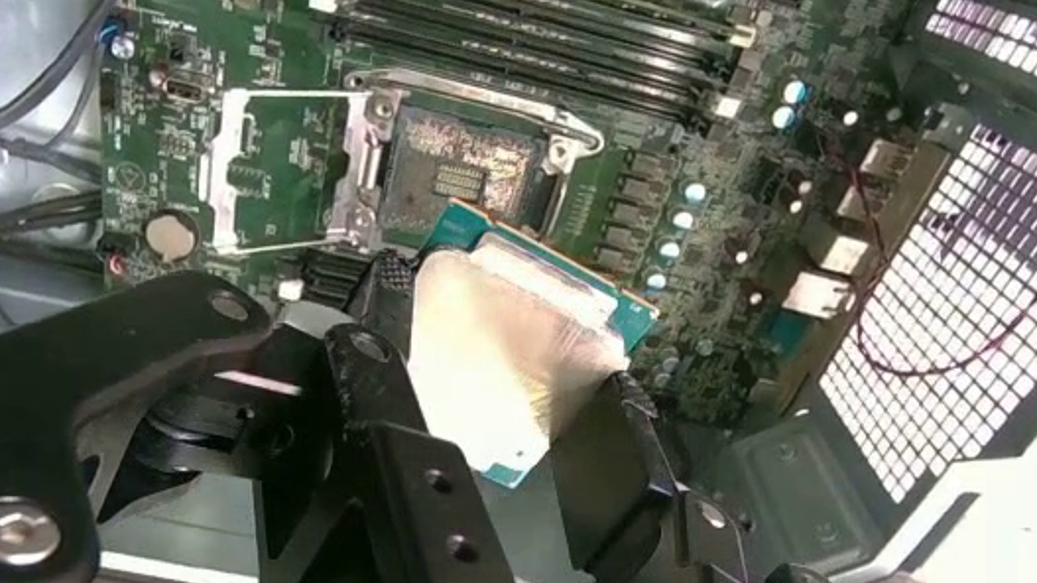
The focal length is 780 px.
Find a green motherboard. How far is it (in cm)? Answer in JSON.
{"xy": [632, 95], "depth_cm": 29.4}
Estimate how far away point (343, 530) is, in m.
0.09
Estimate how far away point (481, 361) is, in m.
0.14
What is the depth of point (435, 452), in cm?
9.1
